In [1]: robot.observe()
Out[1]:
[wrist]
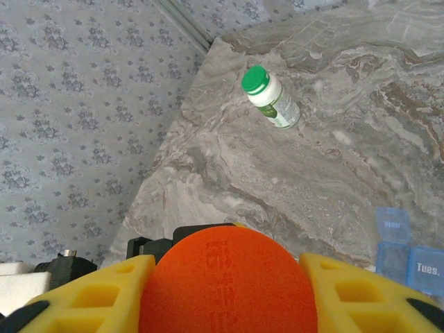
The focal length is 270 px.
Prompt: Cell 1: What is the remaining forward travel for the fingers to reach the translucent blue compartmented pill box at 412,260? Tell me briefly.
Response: About 12.1cm.

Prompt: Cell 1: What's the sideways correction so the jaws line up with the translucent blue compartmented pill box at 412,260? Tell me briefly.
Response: 17.8cm right, more or less.

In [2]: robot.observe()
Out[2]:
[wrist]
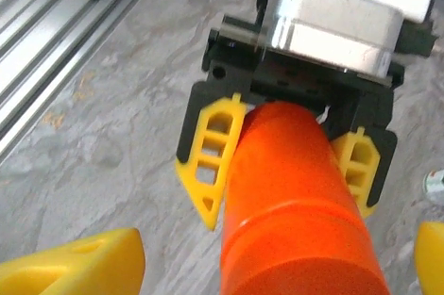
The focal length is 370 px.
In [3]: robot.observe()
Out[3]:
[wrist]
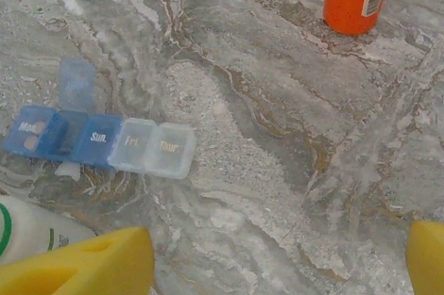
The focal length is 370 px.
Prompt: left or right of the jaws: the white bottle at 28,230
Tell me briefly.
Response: Left, no doubt.

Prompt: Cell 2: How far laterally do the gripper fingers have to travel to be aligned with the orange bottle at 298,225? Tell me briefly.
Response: Roughly 0.6cm right for the orange bottle at 298,225.

